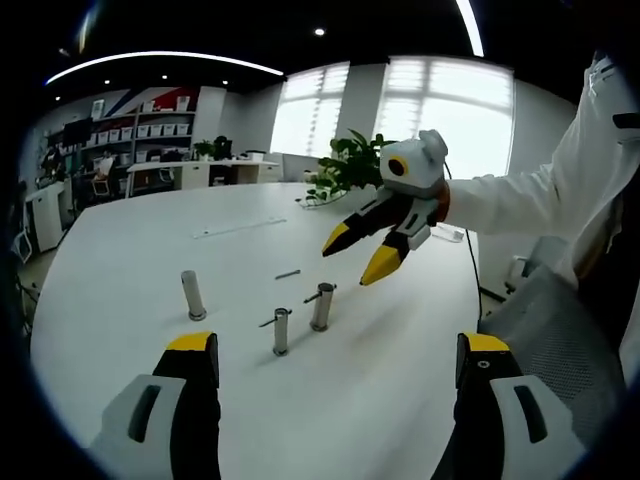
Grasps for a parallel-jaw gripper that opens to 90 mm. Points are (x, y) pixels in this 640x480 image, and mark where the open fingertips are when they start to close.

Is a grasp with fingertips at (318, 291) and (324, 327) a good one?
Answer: Yes

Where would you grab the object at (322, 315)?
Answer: [[309, 297], [335, 317]]

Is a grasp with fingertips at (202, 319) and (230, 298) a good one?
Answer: No

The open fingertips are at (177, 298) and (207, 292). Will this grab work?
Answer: Yes

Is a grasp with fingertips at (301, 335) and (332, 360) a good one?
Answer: No

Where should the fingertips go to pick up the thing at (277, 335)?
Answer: [[251, 332], [308, 332]]

